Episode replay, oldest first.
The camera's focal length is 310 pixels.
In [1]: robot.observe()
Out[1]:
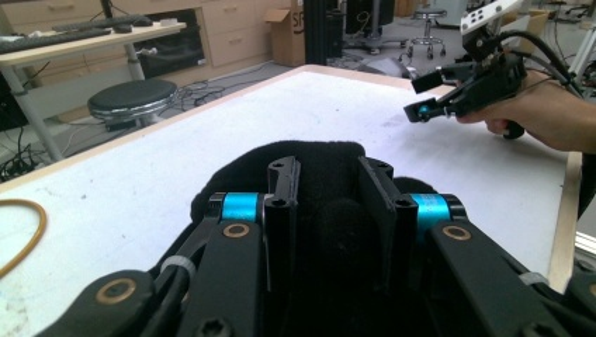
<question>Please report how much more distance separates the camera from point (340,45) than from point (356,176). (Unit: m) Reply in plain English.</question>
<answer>Estimated 3.194 m.</answer>
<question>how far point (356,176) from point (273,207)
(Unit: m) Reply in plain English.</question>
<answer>Roughly 0.065 m in a straight line.</answer>
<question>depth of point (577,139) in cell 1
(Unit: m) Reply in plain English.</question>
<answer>I'd estimate 0.322 m.</answer>
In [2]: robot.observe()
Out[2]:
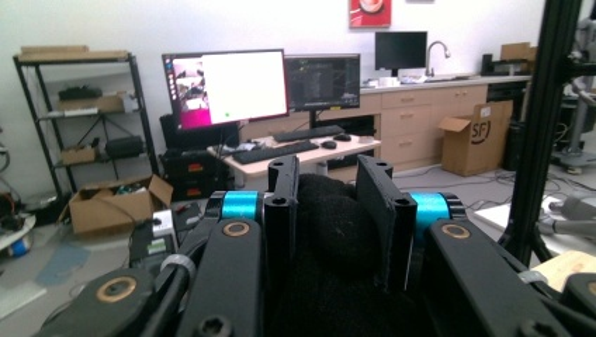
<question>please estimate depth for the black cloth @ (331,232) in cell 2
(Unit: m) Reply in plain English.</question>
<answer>Approximately 0.089 m.</answer>
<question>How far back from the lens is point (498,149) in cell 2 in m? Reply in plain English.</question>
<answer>I'd estimate 2.964 m.</answer>
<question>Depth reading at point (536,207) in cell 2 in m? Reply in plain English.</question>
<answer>1.280 m or so.</answer>
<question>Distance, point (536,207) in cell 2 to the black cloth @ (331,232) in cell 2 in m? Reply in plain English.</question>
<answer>Approximately 1.567 m.</answer>
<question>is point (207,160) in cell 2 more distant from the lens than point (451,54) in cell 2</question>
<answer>No</answer>
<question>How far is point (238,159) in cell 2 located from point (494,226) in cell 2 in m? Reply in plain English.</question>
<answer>I'd say 1.698 m.</answer>
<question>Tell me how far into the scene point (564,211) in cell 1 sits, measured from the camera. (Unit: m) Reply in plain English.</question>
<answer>Estimated at 0.286 m.</answer>
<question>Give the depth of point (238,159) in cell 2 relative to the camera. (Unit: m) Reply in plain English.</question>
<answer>The depth is 1.457 m.</answer>
